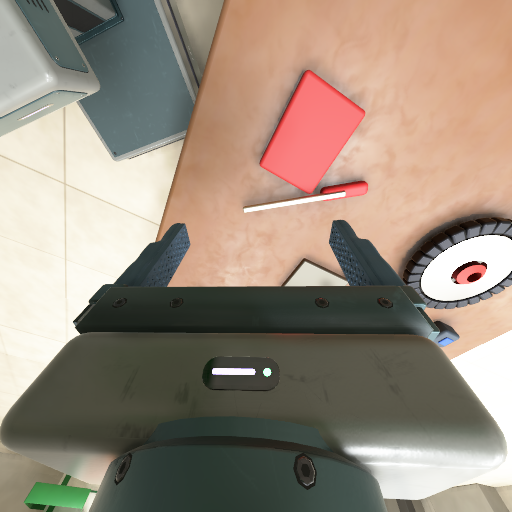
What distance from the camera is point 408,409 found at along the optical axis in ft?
0.14

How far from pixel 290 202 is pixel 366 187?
4.79 inches

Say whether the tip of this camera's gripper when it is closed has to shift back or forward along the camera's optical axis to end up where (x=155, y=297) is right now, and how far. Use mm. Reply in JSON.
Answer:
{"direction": "back", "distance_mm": 87}

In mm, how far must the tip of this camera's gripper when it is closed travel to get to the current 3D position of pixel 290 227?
248

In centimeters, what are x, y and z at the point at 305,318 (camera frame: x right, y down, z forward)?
(1.6, 2.0, 6.5)

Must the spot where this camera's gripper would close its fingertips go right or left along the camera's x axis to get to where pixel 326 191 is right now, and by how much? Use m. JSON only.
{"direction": "right", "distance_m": 0.113}

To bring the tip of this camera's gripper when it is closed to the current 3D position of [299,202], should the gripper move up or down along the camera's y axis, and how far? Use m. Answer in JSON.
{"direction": "up", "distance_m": 0.070}

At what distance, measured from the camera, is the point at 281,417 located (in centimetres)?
4.4

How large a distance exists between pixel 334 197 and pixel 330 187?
1.8 centimetres

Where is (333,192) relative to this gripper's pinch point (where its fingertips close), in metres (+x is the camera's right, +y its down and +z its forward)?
(0.123, -0.084, 0.172)

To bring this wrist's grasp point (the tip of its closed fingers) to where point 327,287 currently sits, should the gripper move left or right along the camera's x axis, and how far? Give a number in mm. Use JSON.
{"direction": "right", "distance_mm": 25}

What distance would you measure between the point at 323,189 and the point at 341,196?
31mm

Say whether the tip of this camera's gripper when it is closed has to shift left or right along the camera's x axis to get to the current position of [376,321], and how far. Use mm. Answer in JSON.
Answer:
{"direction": "right", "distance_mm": 35}

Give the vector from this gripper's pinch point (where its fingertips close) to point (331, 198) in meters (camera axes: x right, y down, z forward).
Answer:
(0.121, -0.075, 0.175)

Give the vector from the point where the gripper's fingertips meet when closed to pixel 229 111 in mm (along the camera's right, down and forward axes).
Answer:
(-40, -190, 137)

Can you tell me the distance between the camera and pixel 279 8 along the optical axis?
9.52 inches

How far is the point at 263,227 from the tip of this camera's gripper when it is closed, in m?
0.24

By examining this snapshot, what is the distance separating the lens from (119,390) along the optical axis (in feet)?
0.16

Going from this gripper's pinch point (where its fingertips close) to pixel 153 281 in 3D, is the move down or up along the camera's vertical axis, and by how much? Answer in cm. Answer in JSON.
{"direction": "down", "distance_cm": 3.2}

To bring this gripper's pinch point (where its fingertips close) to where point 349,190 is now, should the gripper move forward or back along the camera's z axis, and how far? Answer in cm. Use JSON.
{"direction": "forward", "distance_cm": 17.2}
